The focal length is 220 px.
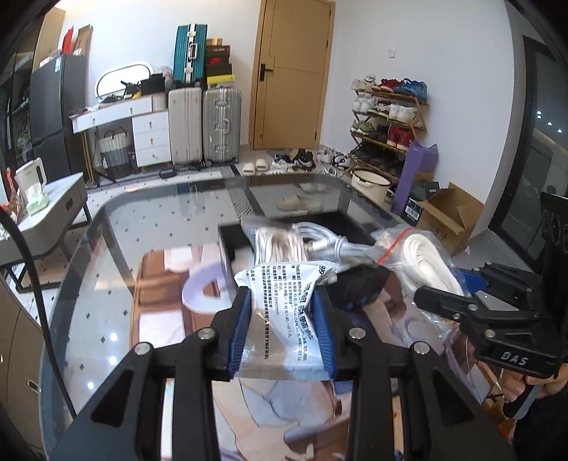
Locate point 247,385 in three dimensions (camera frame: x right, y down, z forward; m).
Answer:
(-0.033, 0.140, 0.167)

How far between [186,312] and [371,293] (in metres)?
0.219

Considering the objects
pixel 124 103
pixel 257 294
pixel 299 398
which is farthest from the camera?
pixel 124 103

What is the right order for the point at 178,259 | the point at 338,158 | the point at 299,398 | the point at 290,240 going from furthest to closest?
1. the point at 338,158
2. the point at 178,259
3. the point at 290,240
4. the point at 299,398

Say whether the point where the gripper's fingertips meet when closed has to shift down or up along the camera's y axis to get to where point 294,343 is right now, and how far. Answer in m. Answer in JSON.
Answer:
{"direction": "down", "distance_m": 0.021}

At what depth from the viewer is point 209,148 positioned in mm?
1792

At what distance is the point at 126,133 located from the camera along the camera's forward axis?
1435mm

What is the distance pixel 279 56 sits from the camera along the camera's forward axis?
5.989 ft

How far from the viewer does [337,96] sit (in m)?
2.148

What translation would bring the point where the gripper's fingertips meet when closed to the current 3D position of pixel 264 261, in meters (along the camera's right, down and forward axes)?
(-0.018, -0.011, 0.078)

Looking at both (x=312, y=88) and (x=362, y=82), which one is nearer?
(x=362, y=82)

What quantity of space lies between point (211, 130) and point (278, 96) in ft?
3.261

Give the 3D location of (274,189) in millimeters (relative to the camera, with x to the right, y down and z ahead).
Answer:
(-22, -119, 545)

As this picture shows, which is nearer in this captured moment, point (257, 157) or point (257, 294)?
point (257, 294)

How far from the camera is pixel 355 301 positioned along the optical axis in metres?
0.236

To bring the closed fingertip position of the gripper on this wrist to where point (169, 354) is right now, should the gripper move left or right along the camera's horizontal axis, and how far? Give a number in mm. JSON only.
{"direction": "left", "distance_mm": 43}

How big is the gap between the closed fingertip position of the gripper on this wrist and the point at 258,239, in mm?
106

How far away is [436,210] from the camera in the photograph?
1091 millimetres

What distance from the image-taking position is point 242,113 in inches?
83.79

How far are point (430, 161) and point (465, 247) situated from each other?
0.668m

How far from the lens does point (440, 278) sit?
0.131 m

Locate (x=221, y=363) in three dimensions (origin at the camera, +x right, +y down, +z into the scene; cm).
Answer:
(-2.2, 4.6, 6.7)

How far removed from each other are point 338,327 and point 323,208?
41.1cm

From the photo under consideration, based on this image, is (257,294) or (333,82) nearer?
(257,294)

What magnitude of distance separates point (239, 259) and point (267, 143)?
98.09 inches

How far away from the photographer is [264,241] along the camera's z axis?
8.86 inches

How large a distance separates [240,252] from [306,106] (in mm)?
2642
